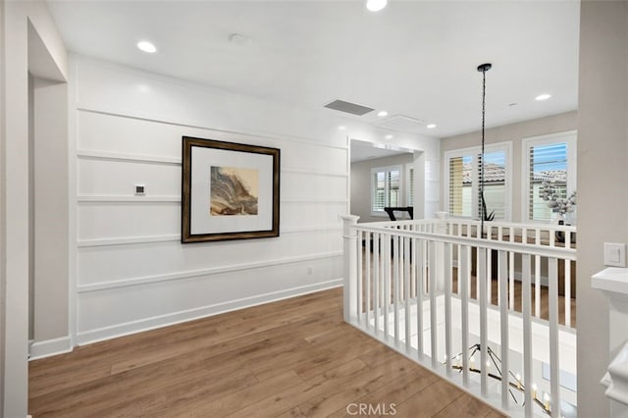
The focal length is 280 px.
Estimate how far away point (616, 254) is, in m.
1.27
